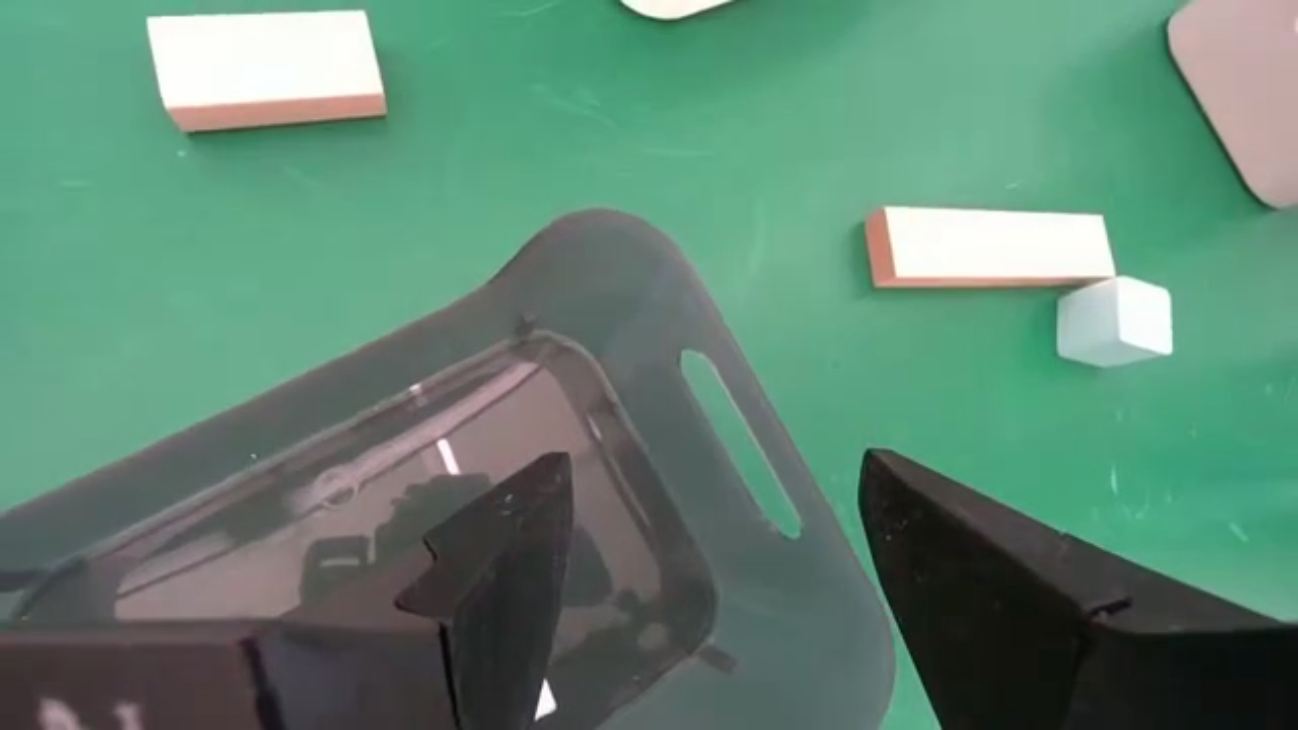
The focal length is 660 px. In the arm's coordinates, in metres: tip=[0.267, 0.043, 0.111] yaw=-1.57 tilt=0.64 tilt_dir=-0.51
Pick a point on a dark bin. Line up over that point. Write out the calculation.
Dark bin: at (611, 434)
Spot straight below the gripper: (564, 495)
Gap right in the picture ~ 0.015 m
Gap up in the picture ~ 0.021 m
Picture right, in the arm's axes = (cos(yaw), sin(yaw)) = (cos(-1.57), sin(-1.57)) = (0.001, -1.000)
Picture up, in the arm's axes = (-sin(yaw), cos(yaw)) = (1.000, 0.001)
Move = gap right * picture right + gap up * picture up = 0.015 * (0.001, -1.000) + 0.021 * (1.000, 0.001) = (0.021, -0.015) m
New position = tip + move = (0.267, 0.043) + (0.021, -0.015) = (0.288, 0.028) m
Length of the move = sqrt(0.021**2 + (-0.015)**2) = 0.026 m
Lined up before moving (within 0.02 m)? 0.026 >= 0.02, so no
